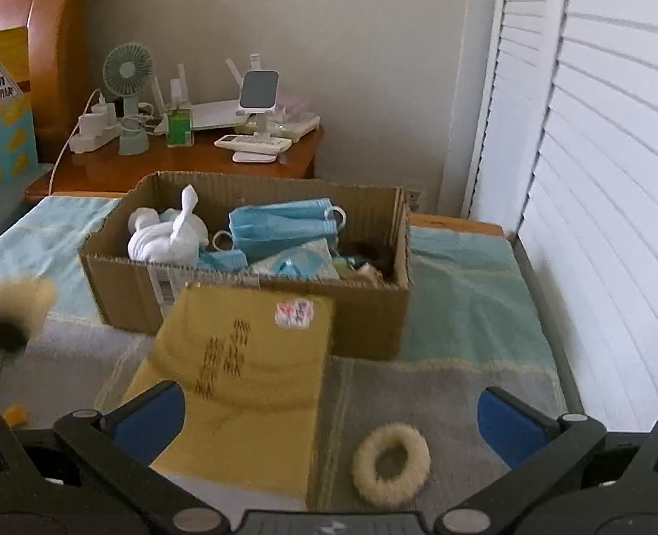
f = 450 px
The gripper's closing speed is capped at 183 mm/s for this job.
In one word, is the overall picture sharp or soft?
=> Soft
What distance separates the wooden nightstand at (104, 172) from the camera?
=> roughly 0.726 m
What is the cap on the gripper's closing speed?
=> The closing speed is capped at 183 mm/s.
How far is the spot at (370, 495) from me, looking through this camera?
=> roughly 0.210 m
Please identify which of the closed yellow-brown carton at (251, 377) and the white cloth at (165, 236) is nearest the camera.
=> the closed yellow-brown carton
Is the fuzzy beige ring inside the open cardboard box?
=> No, the ring is lying on the bed cover outside the box.
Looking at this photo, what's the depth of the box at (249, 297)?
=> roughly 0.261 m
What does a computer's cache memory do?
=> It keeps frequently used data close to the processor so it can be reached quickly.
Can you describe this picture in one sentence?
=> Two dark gripper jaws with blue pads reach toward a bed holding an open cardboard box of face masks and other items, a flat yellow-brown package and a fuzzy beige ring, with a cluttered wooden table behind.
